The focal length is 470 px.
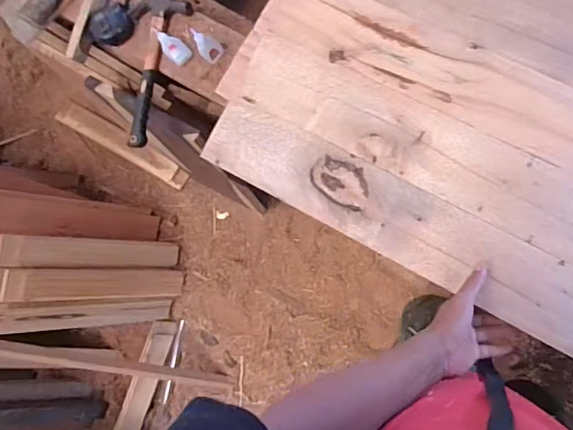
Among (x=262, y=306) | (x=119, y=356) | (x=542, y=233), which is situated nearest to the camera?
(x=542, y=233)

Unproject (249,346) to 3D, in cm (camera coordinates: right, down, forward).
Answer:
(-10.2, 43.3, 162.6)

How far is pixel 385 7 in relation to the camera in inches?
26.96

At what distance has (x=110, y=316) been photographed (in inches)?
67.41

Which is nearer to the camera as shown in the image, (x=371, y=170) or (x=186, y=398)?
(x=371, y=170)

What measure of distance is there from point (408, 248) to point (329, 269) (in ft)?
3.114

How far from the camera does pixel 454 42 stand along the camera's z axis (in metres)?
0.640

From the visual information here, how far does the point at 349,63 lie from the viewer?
694mm

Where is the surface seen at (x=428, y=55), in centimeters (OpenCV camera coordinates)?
(20.6, -22.8, 65.1)

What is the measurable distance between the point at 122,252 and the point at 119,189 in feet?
0.964

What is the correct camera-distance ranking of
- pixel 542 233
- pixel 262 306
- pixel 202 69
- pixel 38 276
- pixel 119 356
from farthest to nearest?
pixel 119 356, pixel 262 306, pixel 38 276, pixel 202 69, pixel 542 233

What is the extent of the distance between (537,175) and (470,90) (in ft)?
0.493

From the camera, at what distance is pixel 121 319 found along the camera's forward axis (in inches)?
68.34

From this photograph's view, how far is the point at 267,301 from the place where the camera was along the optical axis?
5.349 feet

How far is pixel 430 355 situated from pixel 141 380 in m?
1.485

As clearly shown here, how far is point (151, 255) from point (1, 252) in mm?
461

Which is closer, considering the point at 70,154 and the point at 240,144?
the point at 240,144

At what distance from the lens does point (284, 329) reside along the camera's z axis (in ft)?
5.213

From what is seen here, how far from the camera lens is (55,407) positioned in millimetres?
1845

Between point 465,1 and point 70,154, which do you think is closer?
point 465,1

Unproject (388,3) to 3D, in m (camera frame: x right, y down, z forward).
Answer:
(0.154, -0.313, 0.684)

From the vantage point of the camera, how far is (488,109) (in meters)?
0.612

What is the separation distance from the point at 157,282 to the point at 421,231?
1338 millimetres
